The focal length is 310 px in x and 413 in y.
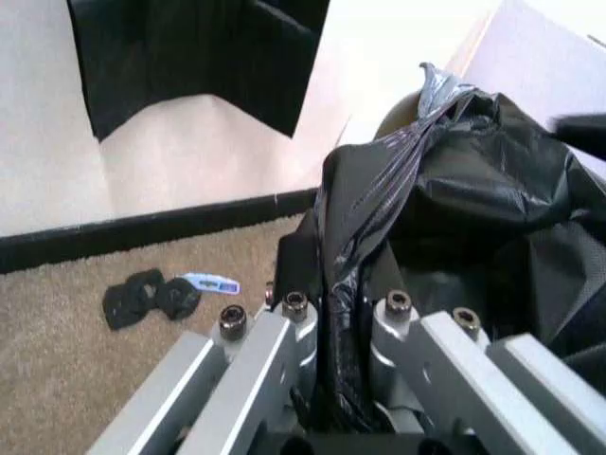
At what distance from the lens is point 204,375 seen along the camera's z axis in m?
0.073

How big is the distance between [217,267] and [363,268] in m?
0.488

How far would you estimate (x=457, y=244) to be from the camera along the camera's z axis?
0.143m

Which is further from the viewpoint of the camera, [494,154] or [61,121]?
[61,121]

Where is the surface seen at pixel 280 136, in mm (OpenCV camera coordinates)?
(-38, -127, 556)

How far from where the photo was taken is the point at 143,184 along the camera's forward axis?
47.0 centimetres

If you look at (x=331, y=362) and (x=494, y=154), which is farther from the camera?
(x=494, y=154)

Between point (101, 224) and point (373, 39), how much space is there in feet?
1.629

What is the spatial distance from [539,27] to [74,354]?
34.69 inches

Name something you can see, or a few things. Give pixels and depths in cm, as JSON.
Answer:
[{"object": "bag", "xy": [454, 190], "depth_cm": 13.4}]

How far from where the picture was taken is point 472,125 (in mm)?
154

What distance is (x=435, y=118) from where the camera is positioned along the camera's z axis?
142 mm

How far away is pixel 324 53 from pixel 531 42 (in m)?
0.427

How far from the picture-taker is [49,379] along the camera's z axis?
38.4 cm

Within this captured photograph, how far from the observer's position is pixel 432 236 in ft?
0.473

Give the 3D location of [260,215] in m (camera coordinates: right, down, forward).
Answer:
(-0.084, -0.023, 0.637)

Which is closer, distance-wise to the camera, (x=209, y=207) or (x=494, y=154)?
(x=494, y=154)

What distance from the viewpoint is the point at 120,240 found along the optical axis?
49.5 centimetres
